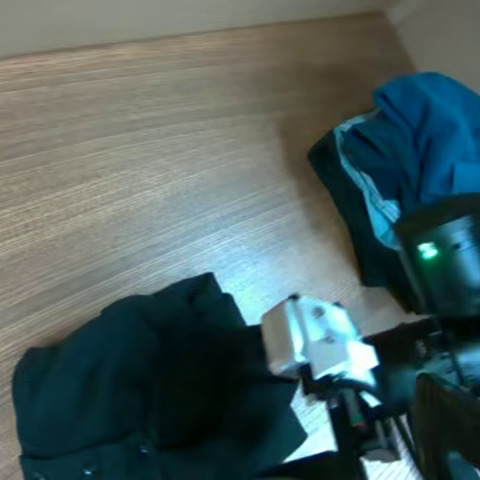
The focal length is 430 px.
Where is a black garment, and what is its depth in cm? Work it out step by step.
Position in the image: (382, 268)
Edge pixels: (323, 137), (388, 288)
Apparent size = sqrt((388 - 323)^2 + (288 - 137)^2) = 164 px
Actual size ≈ 21.3 cm
Depth = focal length * actual size / apparent size = 430 * 21.3 / 164 = 55.8 cm
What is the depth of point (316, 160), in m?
0.567
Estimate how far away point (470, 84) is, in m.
0.762
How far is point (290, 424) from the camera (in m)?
0.416
